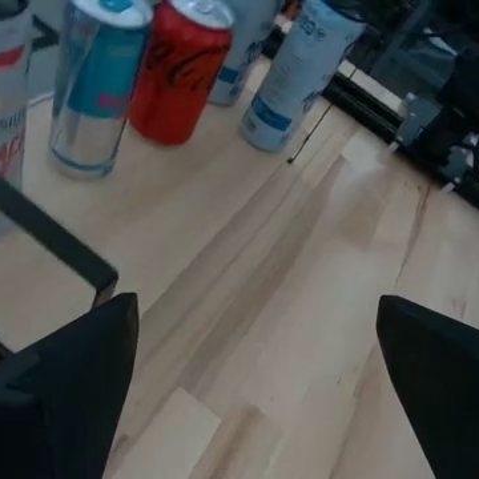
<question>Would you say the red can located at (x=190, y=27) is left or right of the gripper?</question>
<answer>left</answer>
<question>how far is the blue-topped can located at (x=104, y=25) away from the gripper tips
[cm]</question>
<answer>21.7</answer>
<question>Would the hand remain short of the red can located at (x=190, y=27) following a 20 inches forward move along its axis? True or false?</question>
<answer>False.</answer>
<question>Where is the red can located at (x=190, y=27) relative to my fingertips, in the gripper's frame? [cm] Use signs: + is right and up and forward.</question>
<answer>[-4.0, 9.8, 25.4]</answer>
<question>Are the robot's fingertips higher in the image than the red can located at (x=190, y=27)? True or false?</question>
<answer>False.</answer>
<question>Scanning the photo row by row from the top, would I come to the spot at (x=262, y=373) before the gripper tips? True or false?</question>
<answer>False.</answer>
